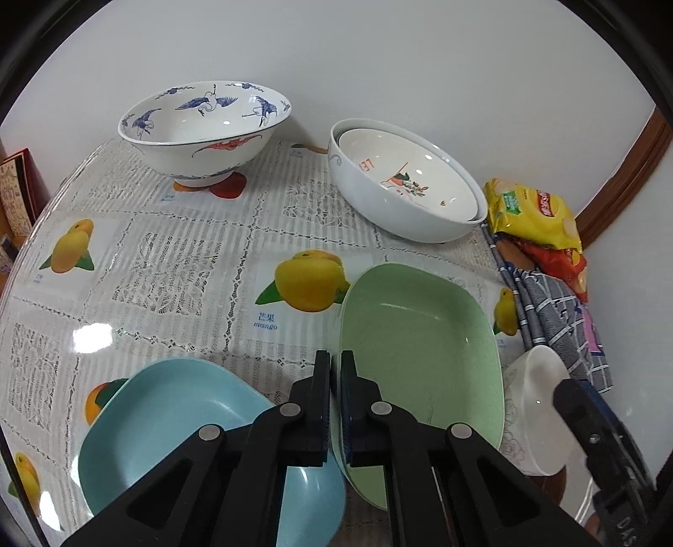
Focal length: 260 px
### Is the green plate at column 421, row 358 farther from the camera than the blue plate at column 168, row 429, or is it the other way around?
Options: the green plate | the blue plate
the green plate

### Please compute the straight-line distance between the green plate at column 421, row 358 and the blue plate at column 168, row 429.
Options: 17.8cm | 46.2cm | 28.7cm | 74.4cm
17.8cm

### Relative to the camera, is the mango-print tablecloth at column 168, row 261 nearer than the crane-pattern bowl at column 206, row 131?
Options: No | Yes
Yes

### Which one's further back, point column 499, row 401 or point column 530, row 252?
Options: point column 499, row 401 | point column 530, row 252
point column 530, row 252

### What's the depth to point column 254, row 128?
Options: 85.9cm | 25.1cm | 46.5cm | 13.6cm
25.1cm

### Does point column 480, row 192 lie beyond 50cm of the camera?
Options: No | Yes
No

